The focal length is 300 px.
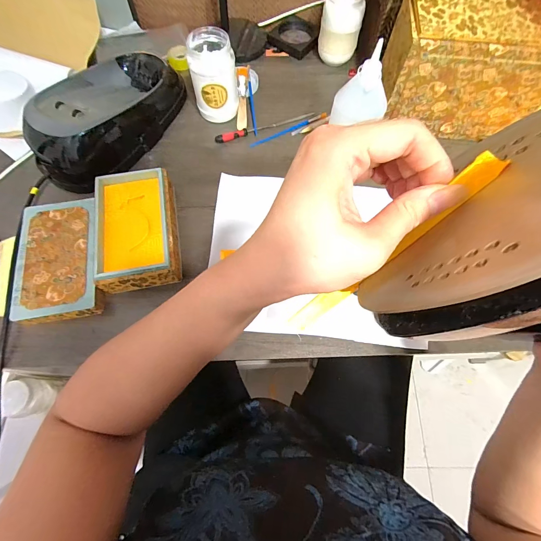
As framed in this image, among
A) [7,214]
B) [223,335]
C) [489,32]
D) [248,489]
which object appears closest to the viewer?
[223,335]

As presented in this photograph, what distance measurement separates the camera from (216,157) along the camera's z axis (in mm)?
553

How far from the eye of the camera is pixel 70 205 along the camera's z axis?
47.5 cm

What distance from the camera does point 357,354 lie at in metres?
0.432

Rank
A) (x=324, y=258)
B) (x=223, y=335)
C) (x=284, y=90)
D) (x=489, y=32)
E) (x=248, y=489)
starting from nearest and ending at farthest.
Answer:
(x=324, y=258), (x=223, y=335), (x=248, y=489), (x=489, y=32), (x=284, y=90)

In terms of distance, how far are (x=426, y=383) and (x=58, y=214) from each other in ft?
3.859

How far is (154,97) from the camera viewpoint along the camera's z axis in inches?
21.22

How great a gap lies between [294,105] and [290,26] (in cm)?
21.5

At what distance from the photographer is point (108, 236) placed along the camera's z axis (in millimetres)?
446

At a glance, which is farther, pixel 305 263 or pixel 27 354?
pixel 27 354

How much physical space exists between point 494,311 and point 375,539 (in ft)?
0.653

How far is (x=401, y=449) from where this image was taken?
1.694 ft

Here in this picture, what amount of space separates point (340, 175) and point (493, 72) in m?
0.496

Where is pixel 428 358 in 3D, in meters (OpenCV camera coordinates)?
(0.566, 0.316, 1.091)

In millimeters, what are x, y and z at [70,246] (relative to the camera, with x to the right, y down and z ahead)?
(-293, -35, 446)

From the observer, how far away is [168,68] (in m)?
0.565

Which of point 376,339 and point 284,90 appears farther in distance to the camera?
point 284,90

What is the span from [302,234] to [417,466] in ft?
3.821

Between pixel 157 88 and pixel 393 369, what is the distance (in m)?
0.635

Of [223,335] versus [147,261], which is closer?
[223,335]

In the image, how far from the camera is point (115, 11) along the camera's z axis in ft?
2.138

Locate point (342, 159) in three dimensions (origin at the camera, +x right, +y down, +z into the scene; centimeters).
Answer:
(3.4, -5.2, 14.3)

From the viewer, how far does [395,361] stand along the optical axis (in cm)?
50.6
